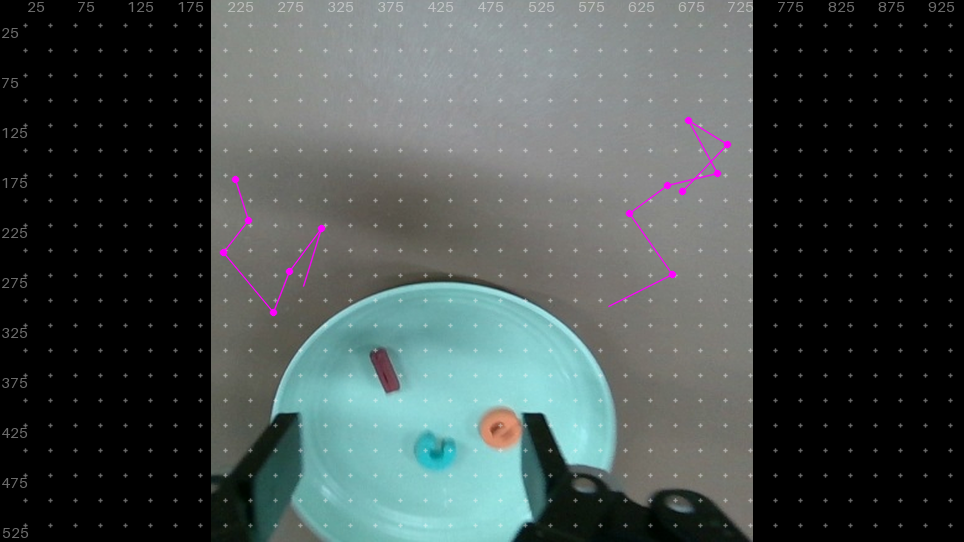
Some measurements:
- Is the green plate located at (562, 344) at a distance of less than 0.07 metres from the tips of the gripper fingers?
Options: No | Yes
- No
